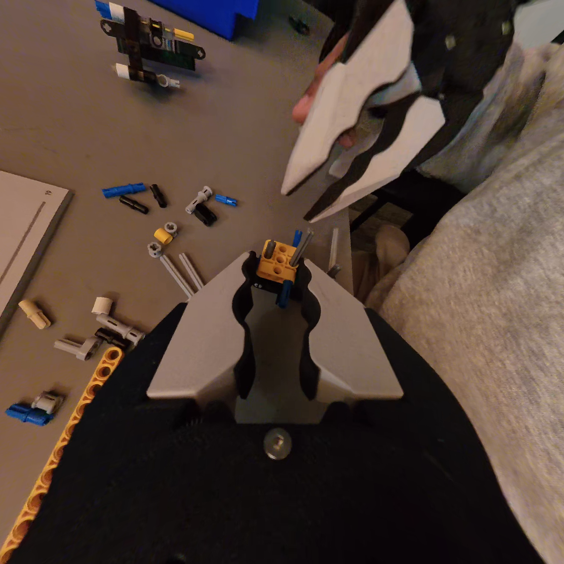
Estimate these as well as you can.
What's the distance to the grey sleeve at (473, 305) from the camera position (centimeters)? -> The grey sleeve at (473, 305) appears at a camera distance of 16.3 centimeters.
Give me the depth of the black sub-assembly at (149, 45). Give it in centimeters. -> The distance between the lens and the black sub-assembly at (149, 45) is 18.3 centimeters.
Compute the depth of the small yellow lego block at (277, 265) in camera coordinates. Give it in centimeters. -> Seen from the camera, the small yellow lego block at (277, 265) lies at a depth of 14.1 centimeters.
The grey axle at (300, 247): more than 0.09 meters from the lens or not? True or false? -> True
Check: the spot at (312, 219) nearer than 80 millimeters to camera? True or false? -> False
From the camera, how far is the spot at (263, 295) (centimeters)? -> In camera coordinates, the spot at (263, 295) has a depth of 16.6 centimeters.
